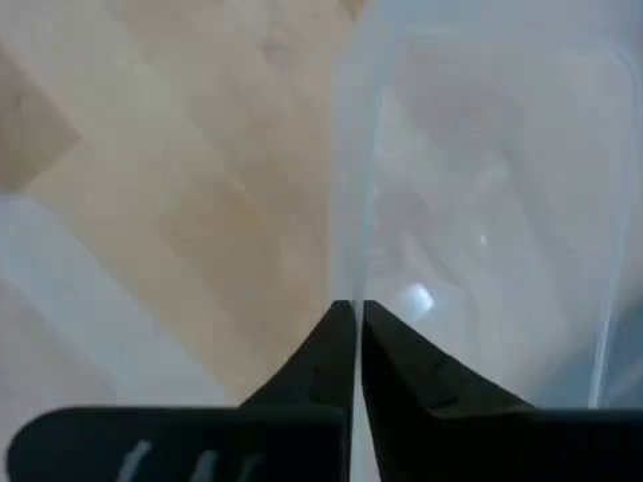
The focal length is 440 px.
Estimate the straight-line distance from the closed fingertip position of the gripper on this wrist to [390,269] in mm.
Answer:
130

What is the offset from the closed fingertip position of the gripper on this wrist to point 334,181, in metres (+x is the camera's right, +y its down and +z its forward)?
(-0.002, -0.049, 0.114)

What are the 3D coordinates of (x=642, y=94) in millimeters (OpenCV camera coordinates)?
(186, -85, 254)

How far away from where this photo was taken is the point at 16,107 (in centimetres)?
18.5

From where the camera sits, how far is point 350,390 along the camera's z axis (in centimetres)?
6.4

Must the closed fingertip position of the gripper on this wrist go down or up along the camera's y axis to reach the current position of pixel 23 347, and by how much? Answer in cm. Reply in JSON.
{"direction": "down", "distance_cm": 3.2}

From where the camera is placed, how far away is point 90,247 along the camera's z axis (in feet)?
0.663

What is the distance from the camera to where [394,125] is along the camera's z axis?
0.221m

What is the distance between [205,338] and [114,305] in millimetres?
47

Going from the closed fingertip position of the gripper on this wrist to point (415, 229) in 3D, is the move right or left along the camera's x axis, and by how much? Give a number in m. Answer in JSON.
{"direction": "right", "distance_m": 0.042}

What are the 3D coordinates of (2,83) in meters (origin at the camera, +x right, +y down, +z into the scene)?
(-0.137, -0.068, 0.182)

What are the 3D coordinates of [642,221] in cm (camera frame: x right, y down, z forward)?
(19.9, -1.2, 27.2)

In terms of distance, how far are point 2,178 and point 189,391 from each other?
5.29 inches

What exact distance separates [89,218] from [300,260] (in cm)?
10.4

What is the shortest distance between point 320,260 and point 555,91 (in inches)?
6.23

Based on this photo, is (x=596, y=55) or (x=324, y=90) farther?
(x=596, y=55)

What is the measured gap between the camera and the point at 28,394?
0.677 ft

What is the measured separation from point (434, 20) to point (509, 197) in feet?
0.336

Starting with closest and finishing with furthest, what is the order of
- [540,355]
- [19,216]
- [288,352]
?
[19,216] → [288,352] → [540,355]

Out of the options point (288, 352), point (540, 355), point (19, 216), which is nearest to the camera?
point (19, 216)

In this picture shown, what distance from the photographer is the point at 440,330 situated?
9.82 inches

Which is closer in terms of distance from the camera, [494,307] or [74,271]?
[74,271]

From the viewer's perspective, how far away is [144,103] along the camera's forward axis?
197 millimetres

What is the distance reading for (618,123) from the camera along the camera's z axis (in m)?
0.254

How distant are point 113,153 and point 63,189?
28mm

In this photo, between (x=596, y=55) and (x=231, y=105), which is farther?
(x=596, y=55)

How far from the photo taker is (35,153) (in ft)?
0.622
